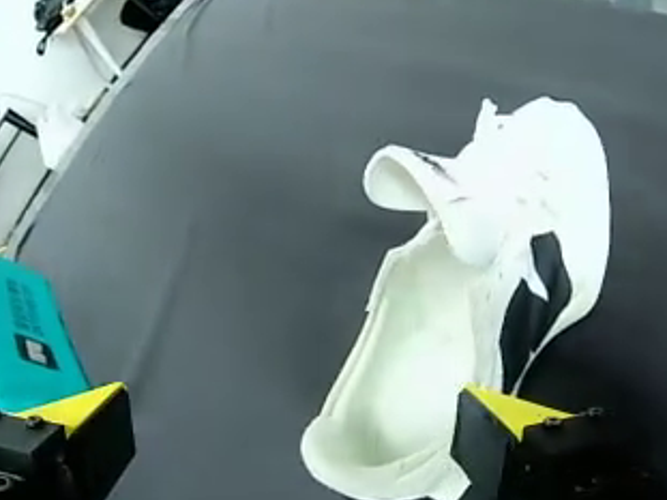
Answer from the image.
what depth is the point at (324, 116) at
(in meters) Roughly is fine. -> Around 0.47 meters.
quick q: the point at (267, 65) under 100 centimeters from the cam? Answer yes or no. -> yes
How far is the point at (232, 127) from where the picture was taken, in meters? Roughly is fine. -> It's roughly 0.55 meters from the lens.
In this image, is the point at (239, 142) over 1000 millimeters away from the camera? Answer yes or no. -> no
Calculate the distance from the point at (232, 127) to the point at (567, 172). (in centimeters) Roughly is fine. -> I'd say 42 centimeters.
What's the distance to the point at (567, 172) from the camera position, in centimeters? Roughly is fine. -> Its depth is about 26 centimeters.
